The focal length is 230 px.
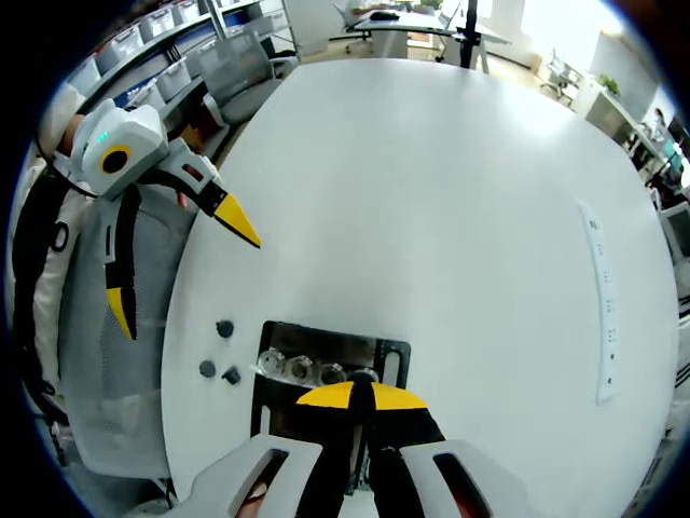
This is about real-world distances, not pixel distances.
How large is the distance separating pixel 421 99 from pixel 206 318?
47.2 centimetres

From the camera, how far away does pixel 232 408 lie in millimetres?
185

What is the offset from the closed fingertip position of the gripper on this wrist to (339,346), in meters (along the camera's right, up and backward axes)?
(-0.016, 0.010, -0.031)

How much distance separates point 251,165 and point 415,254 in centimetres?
26.4

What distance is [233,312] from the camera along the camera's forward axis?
0.714 ft

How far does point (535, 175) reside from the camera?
242 millimetres

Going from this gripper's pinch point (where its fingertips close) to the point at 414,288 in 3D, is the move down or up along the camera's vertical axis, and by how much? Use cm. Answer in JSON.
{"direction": "up", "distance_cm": 4.8}

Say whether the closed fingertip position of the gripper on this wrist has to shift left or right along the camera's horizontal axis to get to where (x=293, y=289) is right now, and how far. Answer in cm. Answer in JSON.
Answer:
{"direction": "left", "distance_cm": 6.6}

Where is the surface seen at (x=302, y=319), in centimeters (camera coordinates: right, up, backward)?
(-5.1, -4.3, -20.9)

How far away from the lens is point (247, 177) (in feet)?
0.913

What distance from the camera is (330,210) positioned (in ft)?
0.801

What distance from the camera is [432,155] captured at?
0.260m

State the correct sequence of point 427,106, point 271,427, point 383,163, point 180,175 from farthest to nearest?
point 427,106
point 383,163
point 271,427
point 180,175

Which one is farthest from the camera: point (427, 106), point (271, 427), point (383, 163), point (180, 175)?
point (427, 106)

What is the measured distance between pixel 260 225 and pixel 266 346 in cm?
13.9

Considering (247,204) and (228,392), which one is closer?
(228,392)

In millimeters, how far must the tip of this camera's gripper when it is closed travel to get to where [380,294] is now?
97

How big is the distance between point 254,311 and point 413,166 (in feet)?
0.813

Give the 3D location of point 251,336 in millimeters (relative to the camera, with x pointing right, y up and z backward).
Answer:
(-106, -63, -208)

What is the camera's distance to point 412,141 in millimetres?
272

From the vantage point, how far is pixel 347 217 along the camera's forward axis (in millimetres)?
240

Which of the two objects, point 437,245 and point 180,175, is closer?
point 180,175

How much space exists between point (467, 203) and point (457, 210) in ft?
0.061

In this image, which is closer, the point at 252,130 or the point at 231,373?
the point at 231,373

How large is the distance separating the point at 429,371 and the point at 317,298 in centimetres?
12.5

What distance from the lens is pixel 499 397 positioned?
167 mm

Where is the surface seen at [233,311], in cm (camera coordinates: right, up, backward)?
(-13.2, -4.0, -21.8)
